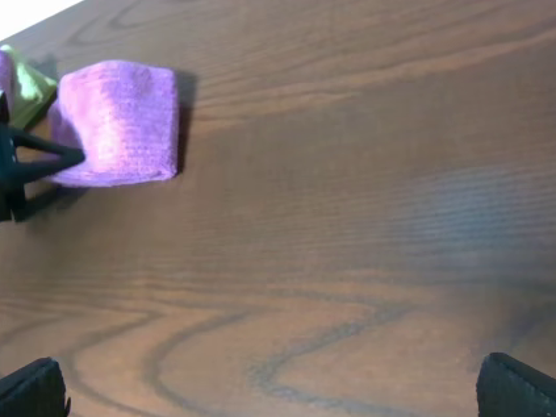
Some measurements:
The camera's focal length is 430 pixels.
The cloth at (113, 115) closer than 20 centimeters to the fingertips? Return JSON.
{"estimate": false}
